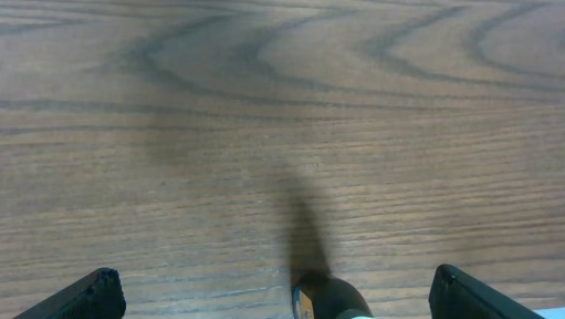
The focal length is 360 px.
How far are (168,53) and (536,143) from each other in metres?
0.327

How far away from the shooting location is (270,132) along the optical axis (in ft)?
0.939

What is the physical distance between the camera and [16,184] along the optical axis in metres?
0.247

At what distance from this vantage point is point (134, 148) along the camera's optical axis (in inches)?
10.47

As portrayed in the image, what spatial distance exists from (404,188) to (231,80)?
0.542 ft

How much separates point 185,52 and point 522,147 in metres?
0.301

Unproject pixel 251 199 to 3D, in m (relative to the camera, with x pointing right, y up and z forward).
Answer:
(-0.024, -0.031, 0.273)

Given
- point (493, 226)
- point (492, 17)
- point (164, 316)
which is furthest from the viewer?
point (492, 17)

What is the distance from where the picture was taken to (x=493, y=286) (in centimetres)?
29.2

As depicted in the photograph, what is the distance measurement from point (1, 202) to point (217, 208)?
0.152m

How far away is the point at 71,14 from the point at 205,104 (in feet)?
0.427

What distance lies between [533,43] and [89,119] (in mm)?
401

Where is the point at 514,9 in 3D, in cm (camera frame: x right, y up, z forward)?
(22.3, 14.5, 35.1)

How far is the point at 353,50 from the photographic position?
31.4cm

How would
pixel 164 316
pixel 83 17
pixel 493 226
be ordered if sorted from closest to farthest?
pixel 164 316 < pixel 83 17 < pixel 493 226

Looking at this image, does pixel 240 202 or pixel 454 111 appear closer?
pixel 240 202

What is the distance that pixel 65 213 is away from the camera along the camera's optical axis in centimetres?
24.9

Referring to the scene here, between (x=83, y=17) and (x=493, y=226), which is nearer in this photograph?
(x=83, y=17)

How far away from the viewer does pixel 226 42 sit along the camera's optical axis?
11.64 inches

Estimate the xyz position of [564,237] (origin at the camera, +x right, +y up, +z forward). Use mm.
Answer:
(238, -66, 310)

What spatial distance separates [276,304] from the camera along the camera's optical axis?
262mm

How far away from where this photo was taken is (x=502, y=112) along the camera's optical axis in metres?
0.325

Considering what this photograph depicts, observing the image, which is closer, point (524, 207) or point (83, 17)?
point (83, 17)
